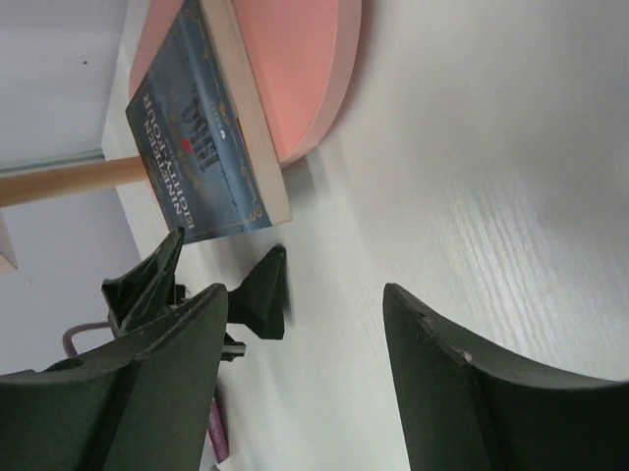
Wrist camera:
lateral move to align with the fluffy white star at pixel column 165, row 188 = No fluffy white star in view
